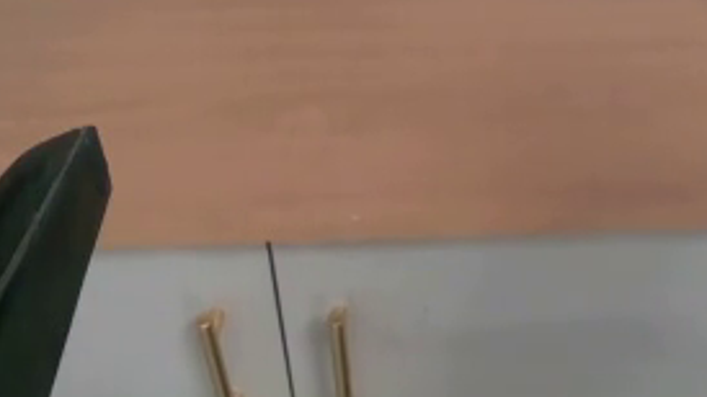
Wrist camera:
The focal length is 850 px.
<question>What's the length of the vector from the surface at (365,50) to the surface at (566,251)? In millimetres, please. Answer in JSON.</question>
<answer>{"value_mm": 209}</answer>
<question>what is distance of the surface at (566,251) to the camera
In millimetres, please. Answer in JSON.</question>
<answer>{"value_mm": 487}</answer>
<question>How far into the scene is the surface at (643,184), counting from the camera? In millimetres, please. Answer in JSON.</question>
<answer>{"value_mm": 480}</answer>
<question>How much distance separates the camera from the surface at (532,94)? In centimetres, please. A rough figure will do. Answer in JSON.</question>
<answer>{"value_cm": 55}</answer>
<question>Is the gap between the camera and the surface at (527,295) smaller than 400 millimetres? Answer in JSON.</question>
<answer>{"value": false}</answer>
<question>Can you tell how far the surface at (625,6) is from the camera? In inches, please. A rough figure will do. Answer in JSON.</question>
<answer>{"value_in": 25}</answer>
